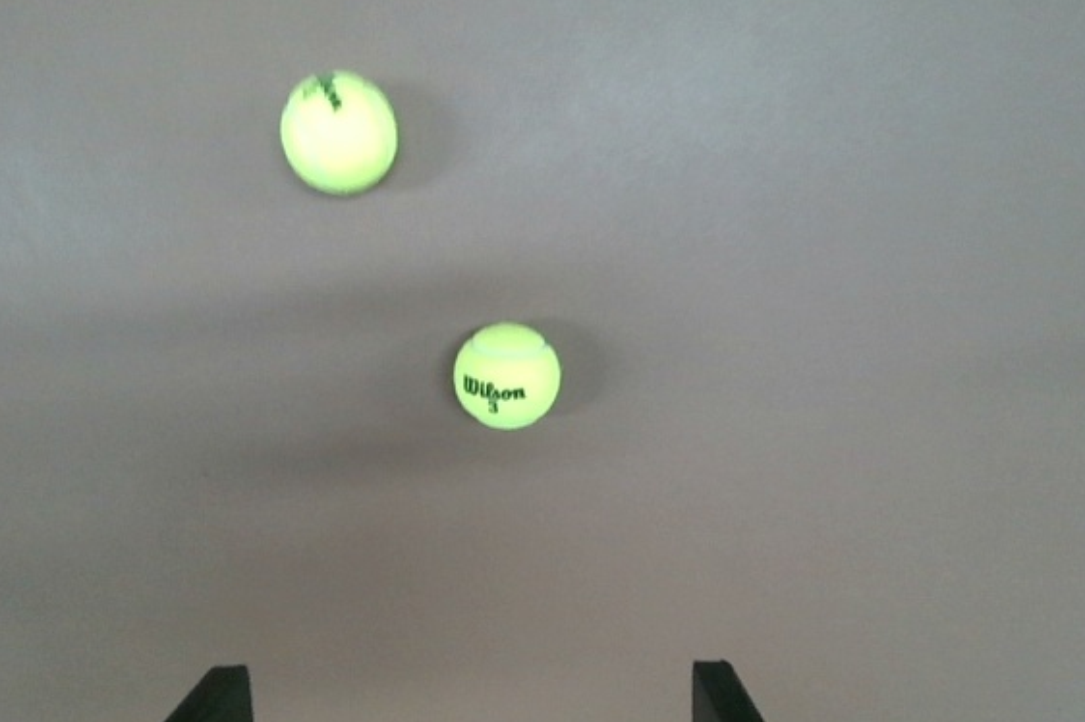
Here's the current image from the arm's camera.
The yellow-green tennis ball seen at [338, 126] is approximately 2.6 inches in width.
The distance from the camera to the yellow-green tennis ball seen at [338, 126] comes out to 16.6 inches.
